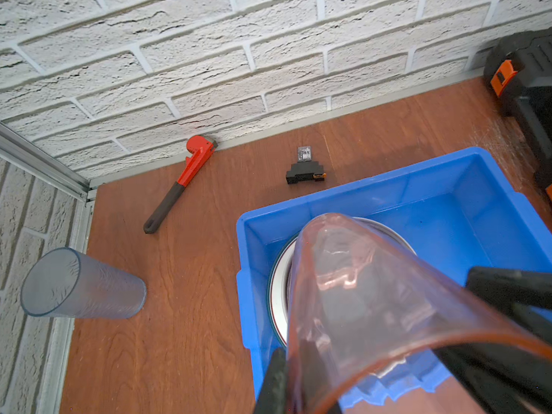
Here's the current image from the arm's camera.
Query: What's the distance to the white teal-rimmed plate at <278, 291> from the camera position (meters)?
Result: 0.37 meters
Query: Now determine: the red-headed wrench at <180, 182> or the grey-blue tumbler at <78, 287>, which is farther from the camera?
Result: the red-headed wrench
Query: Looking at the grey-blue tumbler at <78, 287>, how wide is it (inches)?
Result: 3 inches
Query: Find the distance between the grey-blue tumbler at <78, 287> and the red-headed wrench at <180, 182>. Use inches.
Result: 10 inches
